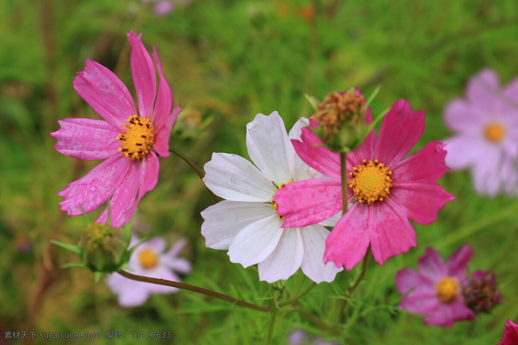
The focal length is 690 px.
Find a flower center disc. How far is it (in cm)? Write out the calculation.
Pixel: (137, 137)
Edge pixels: (131, 158), (141, 118)
Apparent span = sqrt((141 - 131)^2 + (158 - 118)^2) = 41 px
Physical span ≈ 1.6 cm
Depth = focal length * physical span / apparent span = 690 * 1.6 / 41 = 26.9 cm
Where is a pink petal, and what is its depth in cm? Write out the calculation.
Pixel: (143, 75)
Edge pixels: (132, 31), (149, 117)
Apparent span = sqrt((149 - 132)^2 + (117 - 31)^2) = 88 px
Physical span ≈ 3.3 cm
Depth = focal length * physical span / apparent span = 690 * 3.3 / 88 = 25.9 cm
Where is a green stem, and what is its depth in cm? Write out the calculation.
Pixel: (195, 289)
Edge pixels: (117, 272), (276, 309)
Apparent span = sqrt((276 - 117)^2 + (309 - 272)^2) = 163 px
Physical span ≈ 5.6 cm
Depth = focal length * physical span / apparent span = 690 * 5.6 / 163 = 23.7 cm
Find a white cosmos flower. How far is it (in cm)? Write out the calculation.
Pixel: (256, 207)
Edge pixels: (246, 125), (282, 279)
Apparent span = sqrt((282 - 246)^2 + (279 - 125)^2) = 158 px
Physical span ≈ 5.5 cm
Depth = focal length * physical span / apparent span = 690 * 5.5 / 158 = 24.0 cm
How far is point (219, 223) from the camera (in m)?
0.242
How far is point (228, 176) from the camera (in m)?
0.245
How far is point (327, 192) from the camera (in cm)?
24.1
